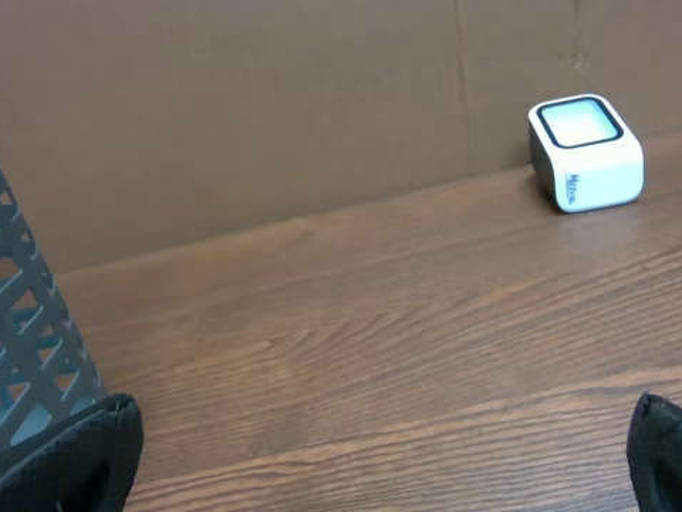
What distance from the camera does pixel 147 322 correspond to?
49.3 cm

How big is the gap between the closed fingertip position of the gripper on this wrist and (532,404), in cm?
22.9

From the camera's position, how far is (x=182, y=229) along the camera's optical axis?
2.165 feet

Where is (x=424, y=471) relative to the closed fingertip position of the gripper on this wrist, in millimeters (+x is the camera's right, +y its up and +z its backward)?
(42, -91, -170)

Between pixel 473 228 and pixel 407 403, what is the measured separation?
0.804ft

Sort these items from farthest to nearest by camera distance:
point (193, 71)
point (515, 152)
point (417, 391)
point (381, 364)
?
1. point (515, 152)
2. point (193, 71)
3. point (381, 364)
4. point (417, 391)

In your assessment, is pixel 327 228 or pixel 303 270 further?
pixel 327 228

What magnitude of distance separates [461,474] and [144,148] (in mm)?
541

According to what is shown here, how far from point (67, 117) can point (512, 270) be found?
55.4 cm

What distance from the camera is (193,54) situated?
0.555m

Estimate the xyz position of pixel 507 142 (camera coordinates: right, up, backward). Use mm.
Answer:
(223, 151, -598)

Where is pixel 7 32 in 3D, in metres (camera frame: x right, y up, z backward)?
(-0.372, 0.251, -0.547)

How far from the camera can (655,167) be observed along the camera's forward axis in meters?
0.510

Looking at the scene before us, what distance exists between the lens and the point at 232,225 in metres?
0.656

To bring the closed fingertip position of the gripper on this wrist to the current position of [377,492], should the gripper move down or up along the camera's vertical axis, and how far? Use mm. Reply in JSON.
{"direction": "down", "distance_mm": 101}

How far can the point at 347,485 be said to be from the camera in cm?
27.0

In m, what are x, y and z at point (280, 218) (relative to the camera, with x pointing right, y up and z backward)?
(-0.082, 0.052, -0.650)

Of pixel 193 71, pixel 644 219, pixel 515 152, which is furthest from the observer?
pixel 515 152

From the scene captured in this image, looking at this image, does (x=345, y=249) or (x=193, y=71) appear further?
(x=193, y=71)

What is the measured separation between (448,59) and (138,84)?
0.374m

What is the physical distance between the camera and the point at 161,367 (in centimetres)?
41.8

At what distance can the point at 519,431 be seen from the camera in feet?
0.882

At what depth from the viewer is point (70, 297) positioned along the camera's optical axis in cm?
58.6

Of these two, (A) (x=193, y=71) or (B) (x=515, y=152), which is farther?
(B) (x=515, y=152)

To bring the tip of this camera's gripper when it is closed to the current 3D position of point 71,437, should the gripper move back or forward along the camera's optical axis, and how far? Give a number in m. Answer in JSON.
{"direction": "back", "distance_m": 0.017}

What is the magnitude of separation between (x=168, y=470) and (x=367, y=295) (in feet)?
0.694

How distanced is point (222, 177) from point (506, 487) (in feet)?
1.671
